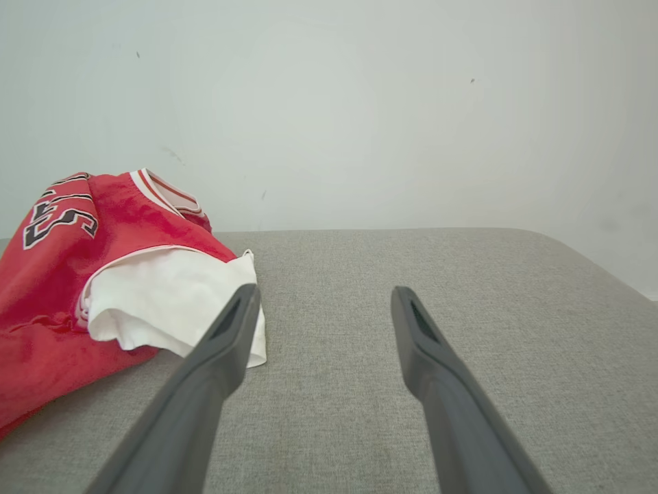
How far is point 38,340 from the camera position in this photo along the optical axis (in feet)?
0.62

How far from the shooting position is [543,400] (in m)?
0.21

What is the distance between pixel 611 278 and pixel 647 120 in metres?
0.44

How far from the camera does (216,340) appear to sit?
0.272 feet

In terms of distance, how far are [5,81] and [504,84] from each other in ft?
2.70

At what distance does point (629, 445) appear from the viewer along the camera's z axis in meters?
0.19

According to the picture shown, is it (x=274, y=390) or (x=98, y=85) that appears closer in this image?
(x=274, y=390)

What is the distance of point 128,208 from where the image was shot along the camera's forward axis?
29.6 cm

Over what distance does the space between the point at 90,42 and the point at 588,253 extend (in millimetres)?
1001

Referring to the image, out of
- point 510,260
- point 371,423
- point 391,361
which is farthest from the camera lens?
point 510,260

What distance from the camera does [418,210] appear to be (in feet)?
2.12

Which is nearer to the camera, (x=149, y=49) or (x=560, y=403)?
(x=560, y=403)

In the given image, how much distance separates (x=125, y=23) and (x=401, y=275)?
1.823ft

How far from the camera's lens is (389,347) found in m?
0.25

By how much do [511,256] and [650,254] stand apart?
0.59 meters

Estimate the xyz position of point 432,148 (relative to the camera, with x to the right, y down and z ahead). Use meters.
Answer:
(0.181, -0.173, 0.593)

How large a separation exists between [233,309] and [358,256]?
0.28m

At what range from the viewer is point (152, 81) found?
0.53 m

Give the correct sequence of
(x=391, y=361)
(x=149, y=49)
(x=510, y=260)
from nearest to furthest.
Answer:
(x=391, y=361)
(x=510, y=260)
(x=149, y=49)

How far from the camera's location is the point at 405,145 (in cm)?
59.0

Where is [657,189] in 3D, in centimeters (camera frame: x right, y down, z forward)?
(65.0, -11.3, 64.5)

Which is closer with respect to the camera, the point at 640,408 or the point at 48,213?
the point at 640,408

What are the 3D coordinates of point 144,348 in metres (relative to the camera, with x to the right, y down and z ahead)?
(-0.125, 0.069, 0.226)
